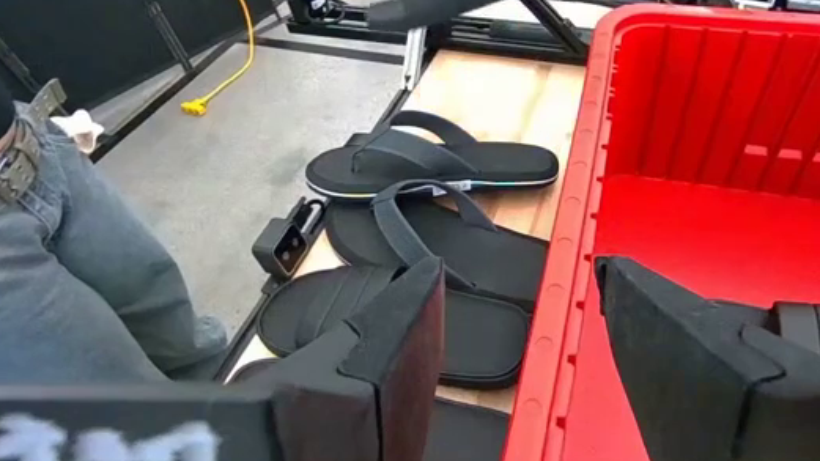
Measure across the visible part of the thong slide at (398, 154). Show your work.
Actual span ≈ 25.9 cm
Endpoints: (312, 161), (527, 144)
Span in the image = √((527 − 312)² + (161 − 144)²) = 216 px
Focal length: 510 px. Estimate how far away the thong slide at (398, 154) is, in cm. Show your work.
Depth = focal length × actual span ÷ span in the image = 510 × 25.9 ÷ 216 = 61.2 cm
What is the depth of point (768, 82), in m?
0.469
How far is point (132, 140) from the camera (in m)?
2.102
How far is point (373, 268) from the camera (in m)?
0.488
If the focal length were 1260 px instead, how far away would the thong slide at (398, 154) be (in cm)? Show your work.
Depth = focal length × actual span ÷ span in the image = 1260 × 25.9 ÷ 216 = 151.1 cm
